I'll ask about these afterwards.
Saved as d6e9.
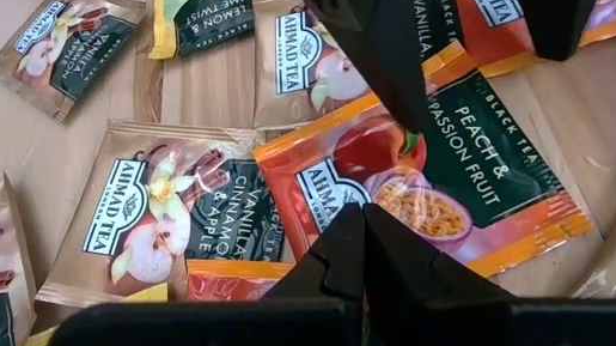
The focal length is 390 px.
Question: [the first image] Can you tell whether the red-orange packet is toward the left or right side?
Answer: Right.

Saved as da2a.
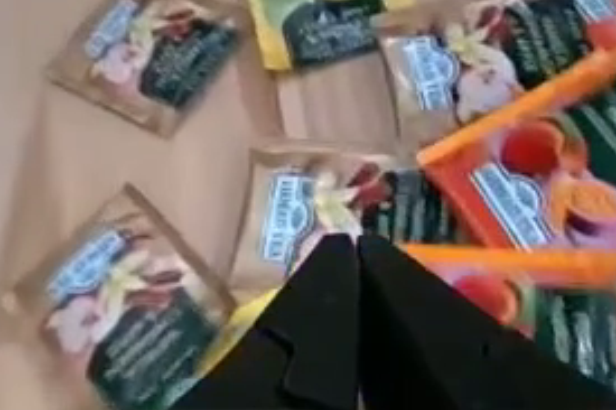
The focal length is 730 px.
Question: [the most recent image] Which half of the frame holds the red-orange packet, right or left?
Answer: Right.

